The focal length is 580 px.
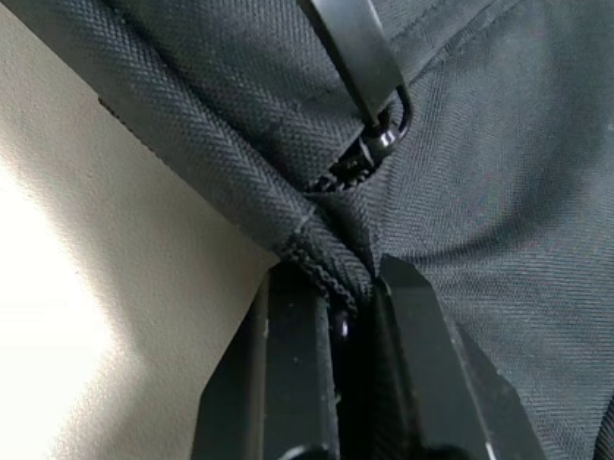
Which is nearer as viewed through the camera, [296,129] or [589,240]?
[296,129]

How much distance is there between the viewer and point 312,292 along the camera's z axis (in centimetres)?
7.6

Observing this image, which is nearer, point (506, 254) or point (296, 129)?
point (296, 129)

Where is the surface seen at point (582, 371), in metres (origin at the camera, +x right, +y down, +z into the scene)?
(0.056, 0.029, 0.120)

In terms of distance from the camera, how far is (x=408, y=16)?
4.26 inches

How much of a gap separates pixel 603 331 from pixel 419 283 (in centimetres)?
6.9

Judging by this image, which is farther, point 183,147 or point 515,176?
point 515,176

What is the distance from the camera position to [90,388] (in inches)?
3.66

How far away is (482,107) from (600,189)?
0.036 m

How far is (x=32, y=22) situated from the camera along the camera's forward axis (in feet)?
0.249

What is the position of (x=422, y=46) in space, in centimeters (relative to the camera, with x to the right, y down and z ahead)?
(2.2, -3.5, 10.9)

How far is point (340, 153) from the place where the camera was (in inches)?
3.16

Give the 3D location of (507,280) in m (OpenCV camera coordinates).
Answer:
(0.038, 0.010, 0.112)

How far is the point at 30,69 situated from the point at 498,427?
0.099 m

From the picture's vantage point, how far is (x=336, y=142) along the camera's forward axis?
0.080 metres

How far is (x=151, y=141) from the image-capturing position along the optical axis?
7.8cm

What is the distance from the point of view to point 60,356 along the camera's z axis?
3.64 inches

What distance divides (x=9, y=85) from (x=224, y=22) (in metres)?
0.050

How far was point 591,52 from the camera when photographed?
0.158 m

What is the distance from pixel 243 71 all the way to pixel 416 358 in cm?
4.3
